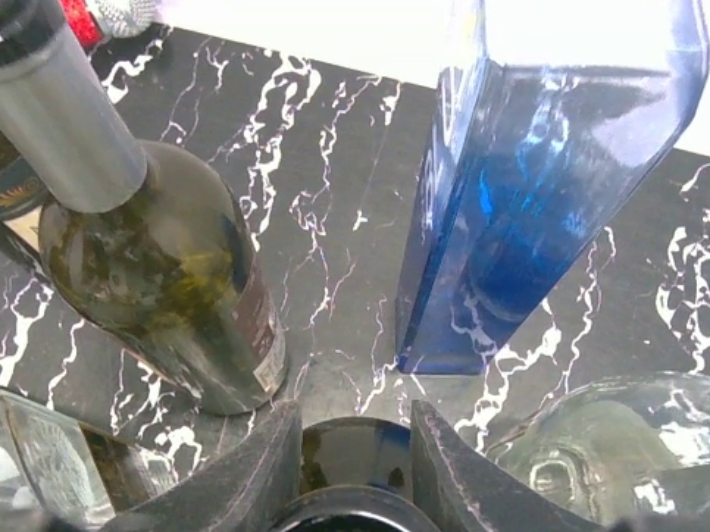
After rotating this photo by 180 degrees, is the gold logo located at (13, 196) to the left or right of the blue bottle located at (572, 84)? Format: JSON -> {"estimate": "right"}
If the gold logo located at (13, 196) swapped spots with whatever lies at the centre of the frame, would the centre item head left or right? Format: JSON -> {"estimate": "left"}
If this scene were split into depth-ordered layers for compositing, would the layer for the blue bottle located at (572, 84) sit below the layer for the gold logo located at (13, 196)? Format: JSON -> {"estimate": "no"}
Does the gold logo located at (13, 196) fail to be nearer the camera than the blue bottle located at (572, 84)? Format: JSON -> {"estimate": "yes"}
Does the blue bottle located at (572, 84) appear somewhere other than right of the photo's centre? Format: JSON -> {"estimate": "no"}
